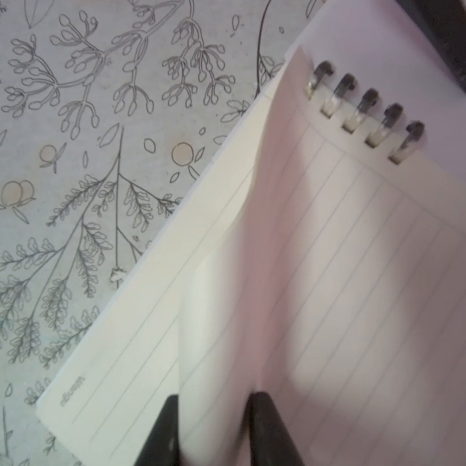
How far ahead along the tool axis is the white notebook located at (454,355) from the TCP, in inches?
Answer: 0.6 inches.
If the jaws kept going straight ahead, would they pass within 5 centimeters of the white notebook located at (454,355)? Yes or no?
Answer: No.
